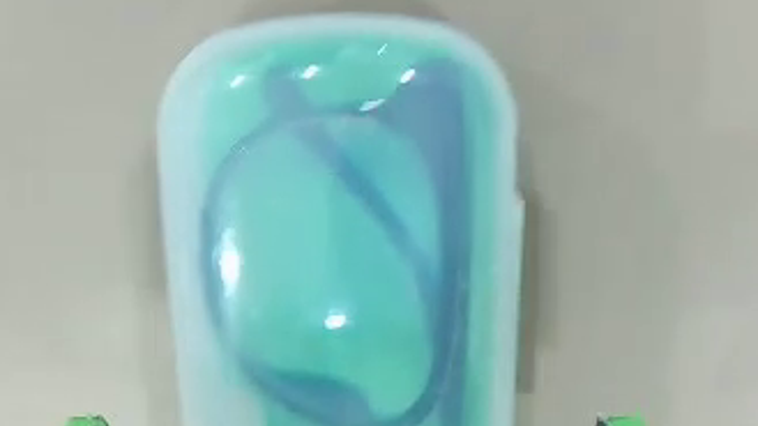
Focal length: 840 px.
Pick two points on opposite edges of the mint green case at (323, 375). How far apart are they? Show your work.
Real span ≈ 7.1 cm
Edges: (178, 385), (516, 363)
Apparent span = √((516 − 178)² + (385 − 363)²) = 339 px
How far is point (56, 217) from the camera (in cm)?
16.4
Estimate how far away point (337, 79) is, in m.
0.140
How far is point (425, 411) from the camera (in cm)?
15.4
